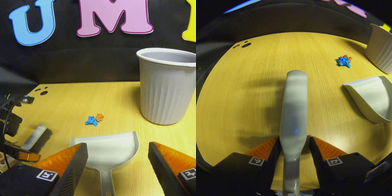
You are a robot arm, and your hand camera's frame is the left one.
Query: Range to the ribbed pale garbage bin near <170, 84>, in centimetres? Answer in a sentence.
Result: The camera is separated from the ribbed pale garbage bin near <170, 84> by 27.6 centimetres.
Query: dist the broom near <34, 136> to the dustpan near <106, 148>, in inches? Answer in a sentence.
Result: The straight-line distance between the broom near <34, 136> and the dustpan near <106, 148> is 9.3 inches.
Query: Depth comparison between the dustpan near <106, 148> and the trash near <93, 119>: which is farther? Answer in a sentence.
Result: As for the dustpan near <106, 148> and the trash near <93, 119>, the farther away is the trash.
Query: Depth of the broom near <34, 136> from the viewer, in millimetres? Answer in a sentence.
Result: Looking through the camera, the broom near <34, 136> is about 356 millimetres away.
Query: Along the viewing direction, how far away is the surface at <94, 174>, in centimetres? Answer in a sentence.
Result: The camera sees the surface at <94, 174> at a depth of 27.4 centimetres.
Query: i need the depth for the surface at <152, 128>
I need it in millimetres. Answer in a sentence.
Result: The distance from the camera to the surface at <152, 128> is 389 millimetres.
